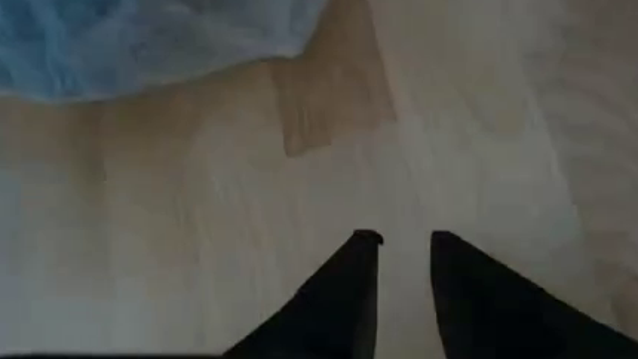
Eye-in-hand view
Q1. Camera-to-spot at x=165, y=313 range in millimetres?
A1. 186

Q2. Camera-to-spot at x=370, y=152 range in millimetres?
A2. 160

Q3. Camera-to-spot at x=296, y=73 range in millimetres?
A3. 180

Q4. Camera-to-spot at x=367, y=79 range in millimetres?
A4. 166

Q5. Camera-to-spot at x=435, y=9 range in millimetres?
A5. 159

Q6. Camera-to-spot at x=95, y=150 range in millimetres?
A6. 221

